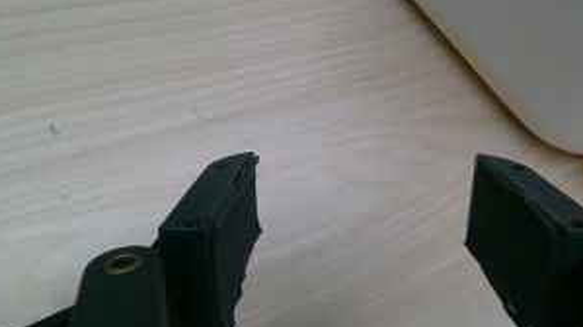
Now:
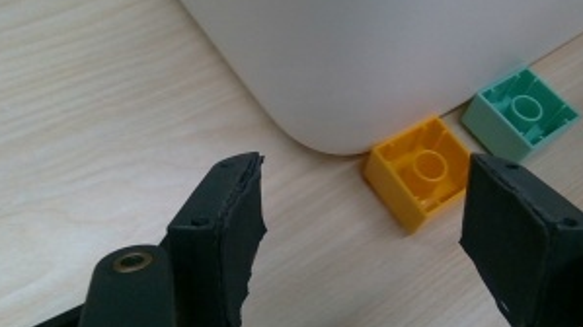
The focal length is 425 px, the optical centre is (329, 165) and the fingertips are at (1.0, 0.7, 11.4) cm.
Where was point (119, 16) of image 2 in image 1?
[350, 2]
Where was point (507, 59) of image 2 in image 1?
out of view
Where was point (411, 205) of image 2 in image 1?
out of view
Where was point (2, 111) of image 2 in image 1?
[264, 73]
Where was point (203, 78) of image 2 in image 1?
[435, 68]
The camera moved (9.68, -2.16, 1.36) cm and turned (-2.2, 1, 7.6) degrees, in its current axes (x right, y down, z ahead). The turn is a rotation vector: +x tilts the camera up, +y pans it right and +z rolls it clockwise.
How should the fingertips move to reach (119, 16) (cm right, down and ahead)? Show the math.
Same point in image 1: (350, 2)
Lens distortion: small
Corrected for the turn = (350, 2) rotated by (2.2, -1, -7.6) degrees = (320, -18)
Parallax in x = 320 − 119 = 201 px
Pixels from centre = 320 − 329 = -9 px
Depth = (focal length × move right − pixels from centre × move ahead) ÷ parallax = (425 × 9.68 − (-9) × 1.36) ÷ 201 = (4114 − (-12.24)) ÷ 201 = 4126.24 ÷ 201 = 20.5 cm
Right of the camera = (x − centre x) × depth ÷ focal length = (119 − 329) × 20.5 ÷ 425 = -10.1 cm
Down from the camera = (y − centre y) × depth ÷ focal length = (16 − 165) × 20.5 ÷ 425 = -7.2 cm
Offset = (right, down, depth) − fingertips = (-10.1, -7.2, 20.5) − (1.0, 0.7, 11.4) = (-11.1, -7.9, 9.1) cm
Is that point where the fingertips would close? no
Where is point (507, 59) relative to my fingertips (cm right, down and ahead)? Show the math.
Same point in image 1: out of view, so can't triangulate
Depth by eye ≈ 16.8 cm
Right of the camera = (x − centre x) × depth ÷ focal length = (507 − 329) × 16.8 ÷ 425 = 7.0 cm
Down from the camera = (y − centre y) × depth ÷ focal length = (59 − 165) × 16.8 ÷ 425 = -4.2 cm
Offset = (right, down, depth) − fingertips = (7.0, -4.2, 16.8) − (1.0, 0.7, 11.4) = (6.0, -4.9, 5.4) cm
Is that point where the fingertips would close? no
